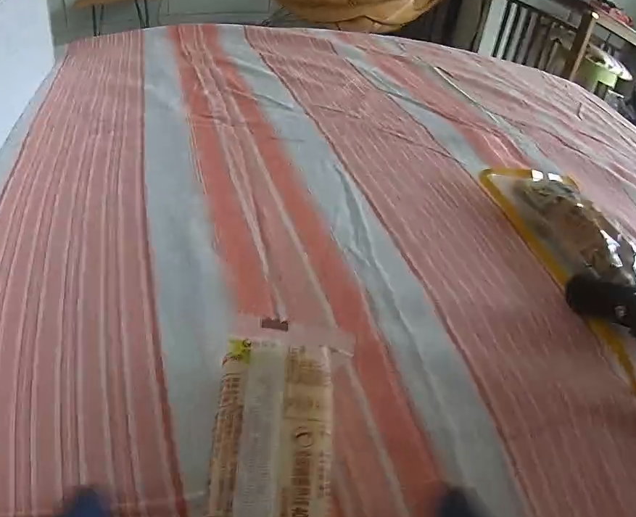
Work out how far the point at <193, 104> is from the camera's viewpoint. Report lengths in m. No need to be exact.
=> 0.27 meters
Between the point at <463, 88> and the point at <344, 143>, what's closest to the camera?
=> The point at <344, 143>
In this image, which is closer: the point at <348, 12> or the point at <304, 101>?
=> The point at <304, 101>
